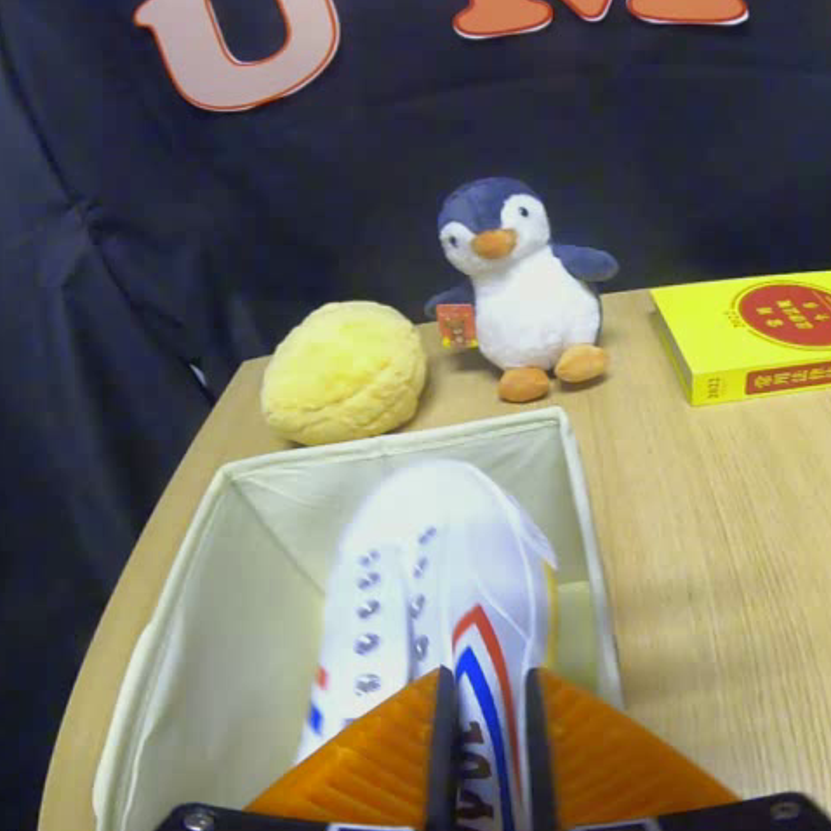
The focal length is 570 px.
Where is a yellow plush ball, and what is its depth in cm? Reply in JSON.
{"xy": [345, 369], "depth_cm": 49.0}
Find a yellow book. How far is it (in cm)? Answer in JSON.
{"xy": [793, 334], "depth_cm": 47.7}
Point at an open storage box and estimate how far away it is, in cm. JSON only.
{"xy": [186, 619], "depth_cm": 22.9}
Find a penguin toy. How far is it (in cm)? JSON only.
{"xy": [522, 287], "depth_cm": 50.4}
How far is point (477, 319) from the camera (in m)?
0.538
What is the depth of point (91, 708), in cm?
36.1
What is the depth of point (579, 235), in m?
0.724
